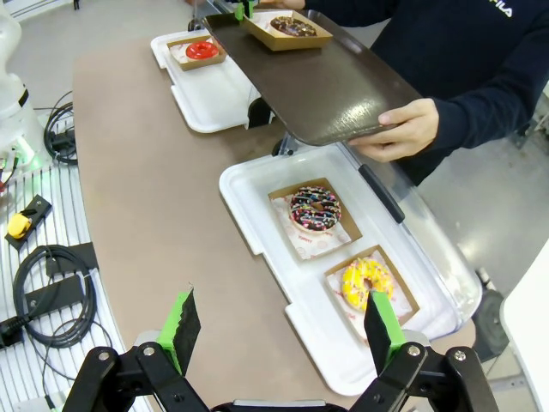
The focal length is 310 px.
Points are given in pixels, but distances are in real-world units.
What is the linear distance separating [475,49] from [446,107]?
0.23m

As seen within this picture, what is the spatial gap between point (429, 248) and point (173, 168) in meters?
0.53

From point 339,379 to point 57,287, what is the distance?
0.59 meters

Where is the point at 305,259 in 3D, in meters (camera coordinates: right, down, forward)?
(0.053, 0.081, 0.526)

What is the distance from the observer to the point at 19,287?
51.5 centimetres

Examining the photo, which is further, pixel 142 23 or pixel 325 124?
pixel 142 23

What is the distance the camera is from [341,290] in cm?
50.0

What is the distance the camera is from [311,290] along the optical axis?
50.5 centimetres

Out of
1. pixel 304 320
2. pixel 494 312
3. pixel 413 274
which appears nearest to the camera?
pixel 304 320

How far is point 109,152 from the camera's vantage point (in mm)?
585

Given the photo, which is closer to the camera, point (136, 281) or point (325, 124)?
point (325, 124)

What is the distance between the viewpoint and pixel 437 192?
2.00 metres

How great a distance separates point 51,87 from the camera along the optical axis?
1723mm

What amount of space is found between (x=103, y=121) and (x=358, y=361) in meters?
0.72

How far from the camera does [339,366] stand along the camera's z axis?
445mm

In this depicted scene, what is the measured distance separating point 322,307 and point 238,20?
21.85 inches

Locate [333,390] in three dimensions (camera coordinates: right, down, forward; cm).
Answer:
(9.2, 28.1, 42.8)

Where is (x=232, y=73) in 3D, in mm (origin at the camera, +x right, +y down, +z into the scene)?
(-115, -373, 773)

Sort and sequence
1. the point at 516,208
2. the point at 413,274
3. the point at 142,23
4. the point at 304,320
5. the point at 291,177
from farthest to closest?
the point at 142,23, the point at 516,208, the point at 291,177, the point at 413,274, the point at 304,320

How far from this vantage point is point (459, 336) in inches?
19.67

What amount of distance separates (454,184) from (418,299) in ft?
6.42

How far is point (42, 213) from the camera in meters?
0.62
